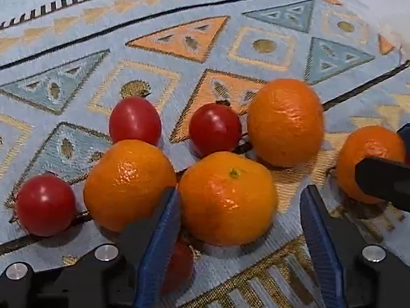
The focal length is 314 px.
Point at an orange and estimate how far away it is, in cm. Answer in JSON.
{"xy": [227, 198], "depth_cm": 12.1}
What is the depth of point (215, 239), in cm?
12.1
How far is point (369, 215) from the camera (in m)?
0.15
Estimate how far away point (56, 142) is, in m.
0.15
